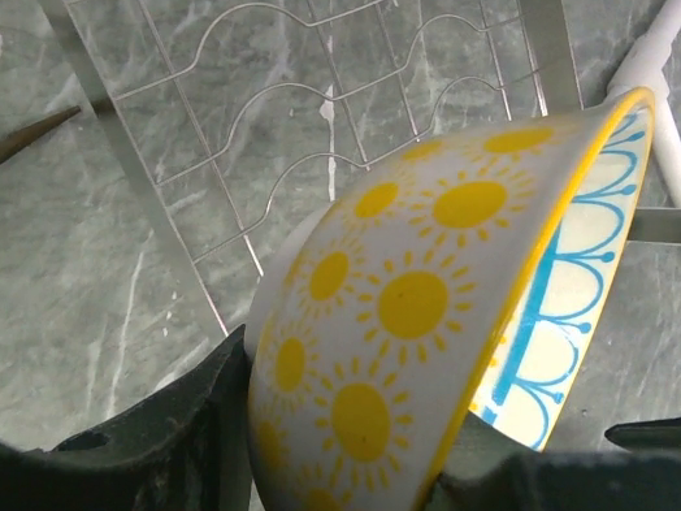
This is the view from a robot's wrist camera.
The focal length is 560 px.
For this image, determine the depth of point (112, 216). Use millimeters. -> about 280 millimeters
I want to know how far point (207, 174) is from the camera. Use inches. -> about 12 inches
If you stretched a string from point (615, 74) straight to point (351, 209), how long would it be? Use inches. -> about 20 inches
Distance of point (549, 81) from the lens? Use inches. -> about 19 inches
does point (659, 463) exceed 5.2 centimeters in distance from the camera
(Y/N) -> N
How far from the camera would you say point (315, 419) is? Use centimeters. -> about 8 centimeters
